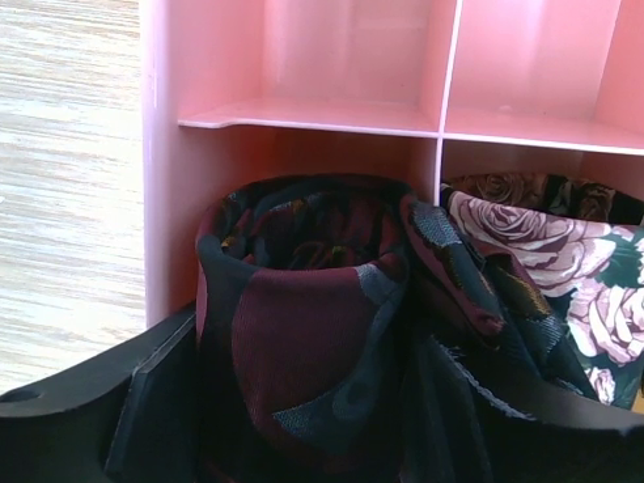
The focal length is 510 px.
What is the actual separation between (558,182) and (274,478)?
0.12 m

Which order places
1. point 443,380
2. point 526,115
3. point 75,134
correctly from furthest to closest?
1. point 75,134
2. point 526,115
3. point 443,380

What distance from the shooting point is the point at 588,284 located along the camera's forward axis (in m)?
0.11

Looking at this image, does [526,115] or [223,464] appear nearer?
[223,464]

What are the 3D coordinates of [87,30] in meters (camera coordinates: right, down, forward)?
(-0.085, -0.076, 0.182)

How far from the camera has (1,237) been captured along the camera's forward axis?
21.4 cm

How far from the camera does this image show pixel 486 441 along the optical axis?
0.237 feet

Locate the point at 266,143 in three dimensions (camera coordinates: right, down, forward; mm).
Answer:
(-20, -36, 187)

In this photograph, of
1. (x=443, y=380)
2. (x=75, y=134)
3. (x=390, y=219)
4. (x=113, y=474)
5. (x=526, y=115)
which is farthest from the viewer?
(x=75, y=134)

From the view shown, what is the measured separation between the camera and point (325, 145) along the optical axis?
19.1 centimetres

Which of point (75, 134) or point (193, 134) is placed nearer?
point (193, 134)

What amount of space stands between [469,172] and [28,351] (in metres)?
0.21

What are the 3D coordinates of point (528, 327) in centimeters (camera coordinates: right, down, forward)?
(4.3, 1.8, 10.8)

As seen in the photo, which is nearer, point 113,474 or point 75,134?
point 113,474

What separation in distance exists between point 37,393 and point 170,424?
1.29 inches

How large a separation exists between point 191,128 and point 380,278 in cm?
5.7

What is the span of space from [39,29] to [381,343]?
6.69 inches

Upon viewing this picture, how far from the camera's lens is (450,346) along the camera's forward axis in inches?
4.13

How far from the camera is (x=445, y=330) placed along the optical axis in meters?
0.11

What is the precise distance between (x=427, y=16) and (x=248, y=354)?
130 millimetres

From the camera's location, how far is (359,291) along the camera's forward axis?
0.10 meters

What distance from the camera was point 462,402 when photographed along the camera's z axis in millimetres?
83

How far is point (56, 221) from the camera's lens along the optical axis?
0.687 ft
